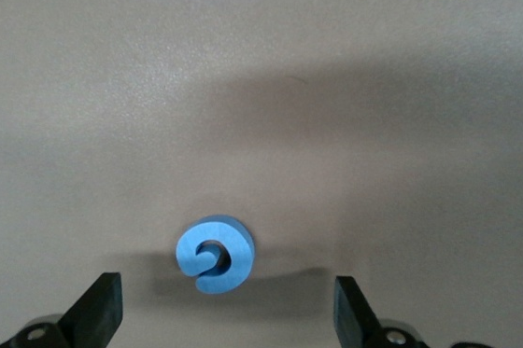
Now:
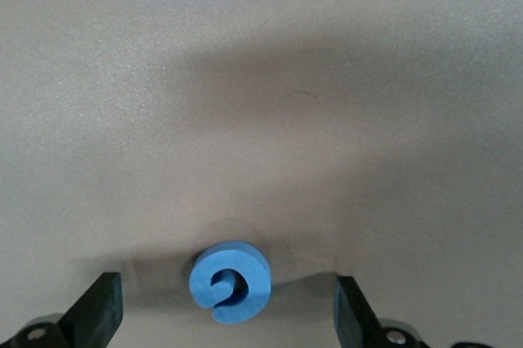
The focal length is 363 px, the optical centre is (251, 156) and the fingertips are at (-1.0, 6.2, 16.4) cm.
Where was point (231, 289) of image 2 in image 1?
[215, 260]
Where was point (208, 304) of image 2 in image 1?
[193, 273]
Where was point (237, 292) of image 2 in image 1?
[221, 265]
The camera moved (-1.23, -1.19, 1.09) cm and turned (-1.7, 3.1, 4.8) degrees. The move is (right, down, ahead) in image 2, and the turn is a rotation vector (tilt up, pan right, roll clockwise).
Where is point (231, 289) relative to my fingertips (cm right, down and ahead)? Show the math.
Match in image 1: (215, 260)
Lens distortion: small
Corrected for the turn = (215, 260) rotated by (1.7, -3.1, -4.8) degrees = (204, 253)
Shift in y = 253 - 289 = -36 px
Pixels from centre = 253 - 156 = 97 px
Depth = (focal length * move down - pixels from centre * move ahead) / shift = (363 * (-1.19) - 97 * 1.09) / (-36) = (-431.97 - 105.73) / (-36) = -537.7 / (-36) = 14.9 cm
Right of the camera = (x - centre x) * depth / focal length = (231 - 251) * 14.9 / 363 = -0.8 cm
Down from the camera = (y - centre y) * depth / focal length = (289 - 156) * 14.9 / 363 = 5.5 cm
From the fingertips = (right, down, depth) - fingertips = (-0.8, 5.5, 14.9) - (-1.0, 6.2, 16.4) = (0.2, -0.7, -1.5) cm
Is that point where the fingertips would close? yes
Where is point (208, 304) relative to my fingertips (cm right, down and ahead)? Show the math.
Match in image 1: (193, 273)
Lens distortion: small
Corrected for the turn = (193, 273) rotated by (1.7, -3.1, -4.8) degrees = (183, 268)
Shift in y = 268 - 304 = -36 px
Pixels from centre = 268 - 156 = 112 px
Depth = (focal length * move down - pixels from centre * move ahead) / shift = (363 * (-1.19) - 112 * 1.09) / (-36) = (-431.97 - 122.08) / (-36) = -554.05 / (-36) = 15.4 cm
Right of the camera = (x - centre x) * depth / focal length = (208 - 251) * 15.4 / 363 = -1.8 cm
Down from the camera = (y - centre y) * depth / focal length = (304 - 156) * 15.4 / 363 = 6.3 cm
From the fingertips = (right, down, depth) - fingertips = (-1.8, 6.3, 15.4) - (-1.0, 6.2, 16.4) = (-0.8, 0.1, -1.0) cm
Is that point where the fingertips would close? yes
